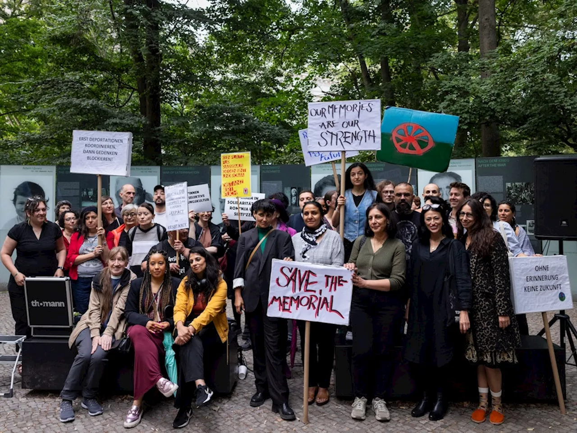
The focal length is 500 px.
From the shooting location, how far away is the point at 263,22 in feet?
46.4

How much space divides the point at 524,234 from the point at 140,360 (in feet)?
15.2

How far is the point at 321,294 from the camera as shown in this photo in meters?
4.45

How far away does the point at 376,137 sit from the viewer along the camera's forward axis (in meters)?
4.99

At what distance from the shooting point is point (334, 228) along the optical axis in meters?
5.81

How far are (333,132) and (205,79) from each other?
946cm

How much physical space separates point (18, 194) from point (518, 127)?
10914 millimetres

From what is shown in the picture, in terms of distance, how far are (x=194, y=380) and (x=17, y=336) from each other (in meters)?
2.39

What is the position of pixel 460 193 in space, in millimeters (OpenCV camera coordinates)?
(2002, -272, 5750)

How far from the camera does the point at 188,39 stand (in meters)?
12.9

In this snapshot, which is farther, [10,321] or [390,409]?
[10,321]

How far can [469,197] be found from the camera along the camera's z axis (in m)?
4.91

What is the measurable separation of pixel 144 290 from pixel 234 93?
12217mm

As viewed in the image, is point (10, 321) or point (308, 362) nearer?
point (308, 362)

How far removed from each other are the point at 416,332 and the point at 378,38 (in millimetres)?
10800

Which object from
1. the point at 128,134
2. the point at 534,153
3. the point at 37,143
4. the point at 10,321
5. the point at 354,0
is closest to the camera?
the point at 128,134

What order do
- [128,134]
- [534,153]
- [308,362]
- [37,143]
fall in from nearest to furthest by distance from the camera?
1. [308,362]
2. [128,134]
3. [534,153]
4. [37,143]

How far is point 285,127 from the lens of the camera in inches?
692

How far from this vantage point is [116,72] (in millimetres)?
13500

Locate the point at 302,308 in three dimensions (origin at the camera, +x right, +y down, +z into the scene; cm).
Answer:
(13, 83, 448)

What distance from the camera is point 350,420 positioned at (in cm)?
446

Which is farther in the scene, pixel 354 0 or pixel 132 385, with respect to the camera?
pixel 354 0

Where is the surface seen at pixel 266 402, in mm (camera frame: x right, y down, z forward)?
(-220, 1834, 4879)
